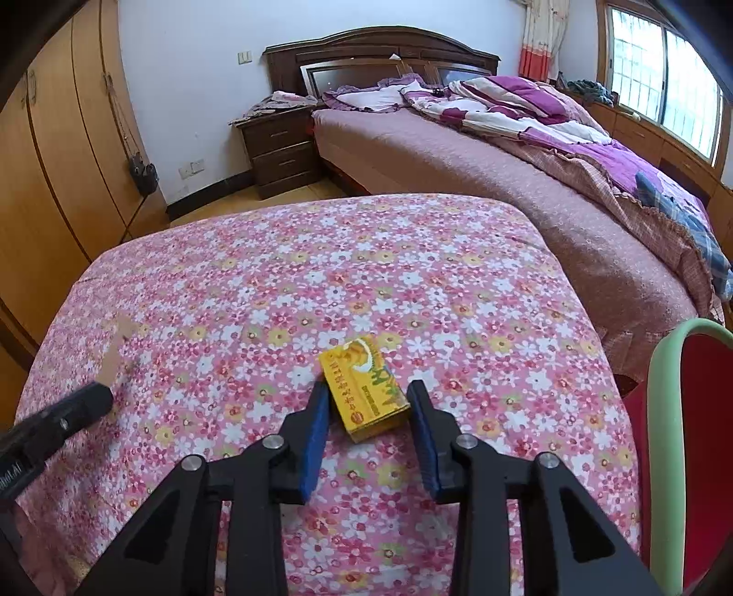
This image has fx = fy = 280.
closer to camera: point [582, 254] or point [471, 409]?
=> point [471, 409]
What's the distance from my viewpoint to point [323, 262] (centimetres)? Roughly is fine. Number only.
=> 19
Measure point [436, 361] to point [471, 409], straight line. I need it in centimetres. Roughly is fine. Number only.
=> 3
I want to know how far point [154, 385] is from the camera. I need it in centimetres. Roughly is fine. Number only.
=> 13
